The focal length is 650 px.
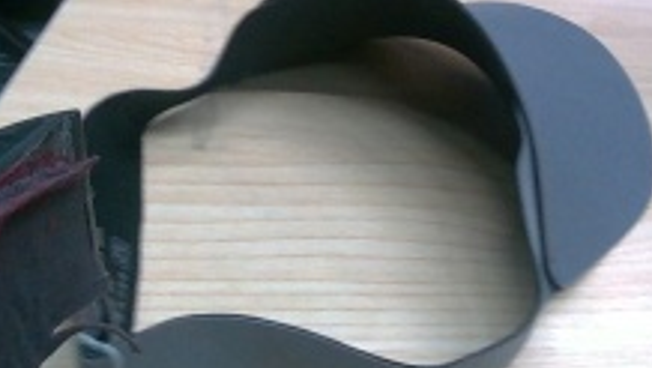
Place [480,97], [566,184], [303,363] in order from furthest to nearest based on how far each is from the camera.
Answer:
[480,97] → [566,184] → [303,363]

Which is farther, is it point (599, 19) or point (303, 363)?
point (599, 19)

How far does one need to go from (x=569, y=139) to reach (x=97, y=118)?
0.536ft

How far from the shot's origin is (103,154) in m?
0.218

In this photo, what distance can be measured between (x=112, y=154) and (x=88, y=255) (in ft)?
0.473

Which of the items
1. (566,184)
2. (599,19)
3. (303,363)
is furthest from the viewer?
(599,19)

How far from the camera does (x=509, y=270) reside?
0.677 feet

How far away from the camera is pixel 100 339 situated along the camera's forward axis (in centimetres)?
13.9

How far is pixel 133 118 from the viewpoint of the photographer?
238mm

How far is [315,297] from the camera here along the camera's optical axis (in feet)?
0.633

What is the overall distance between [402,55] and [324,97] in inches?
2.08

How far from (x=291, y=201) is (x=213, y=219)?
1.07 inches

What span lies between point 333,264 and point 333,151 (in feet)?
0.197

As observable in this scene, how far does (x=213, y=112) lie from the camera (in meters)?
0.264

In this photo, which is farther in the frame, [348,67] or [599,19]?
[599,19]

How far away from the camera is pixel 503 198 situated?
23.5cm

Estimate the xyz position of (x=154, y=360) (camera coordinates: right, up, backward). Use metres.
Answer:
(-0.037, -0.038, -0.146)

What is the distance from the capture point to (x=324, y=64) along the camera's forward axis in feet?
0.990

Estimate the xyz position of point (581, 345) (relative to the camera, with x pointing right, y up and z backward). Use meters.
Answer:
(0.072, -0.045, -0.186)

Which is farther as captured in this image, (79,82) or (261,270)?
(79,82)

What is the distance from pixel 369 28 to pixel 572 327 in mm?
140

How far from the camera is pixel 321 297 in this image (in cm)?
19.3

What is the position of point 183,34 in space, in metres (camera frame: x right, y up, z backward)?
(-0.071, 0.075, -0.320)
